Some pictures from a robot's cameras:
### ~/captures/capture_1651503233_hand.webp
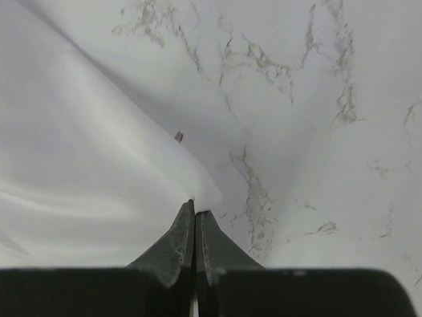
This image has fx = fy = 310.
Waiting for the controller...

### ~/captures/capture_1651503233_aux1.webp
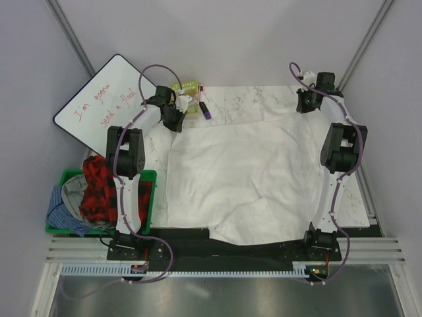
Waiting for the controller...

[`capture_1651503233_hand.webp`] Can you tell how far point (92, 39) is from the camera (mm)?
192 mm.

